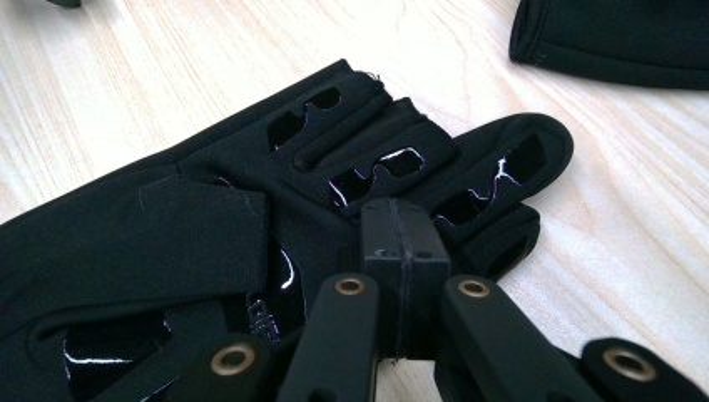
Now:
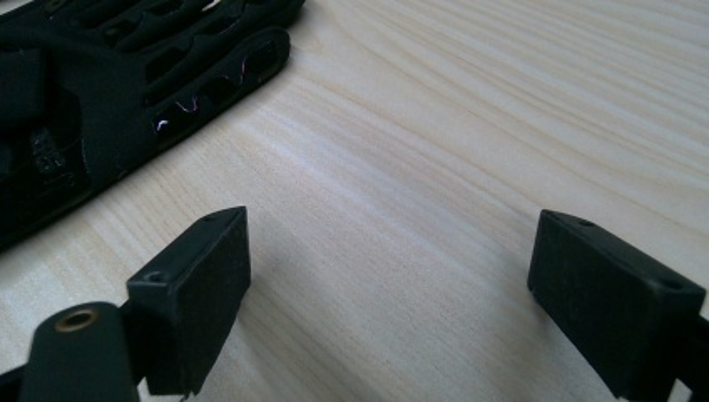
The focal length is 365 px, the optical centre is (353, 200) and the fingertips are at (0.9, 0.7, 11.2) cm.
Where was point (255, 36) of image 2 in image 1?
[504, 222]
